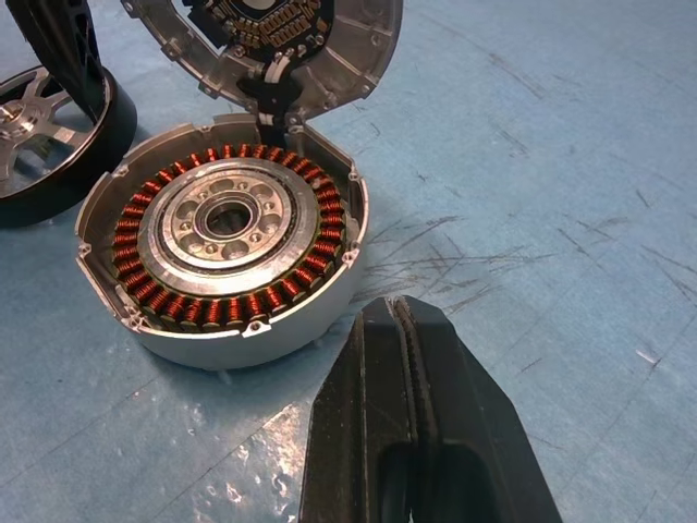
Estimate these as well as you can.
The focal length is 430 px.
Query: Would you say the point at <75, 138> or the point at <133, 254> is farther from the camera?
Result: point at <75, 138>
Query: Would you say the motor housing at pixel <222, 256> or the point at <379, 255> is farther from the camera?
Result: point at <379, 255>
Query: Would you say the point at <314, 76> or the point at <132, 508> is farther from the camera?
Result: point at <314, 76>
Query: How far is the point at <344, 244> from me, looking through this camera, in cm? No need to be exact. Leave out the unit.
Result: 15
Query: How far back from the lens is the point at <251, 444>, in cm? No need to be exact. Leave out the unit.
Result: 13
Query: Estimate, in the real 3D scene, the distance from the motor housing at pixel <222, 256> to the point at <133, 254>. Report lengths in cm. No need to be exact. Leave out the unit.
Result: 3
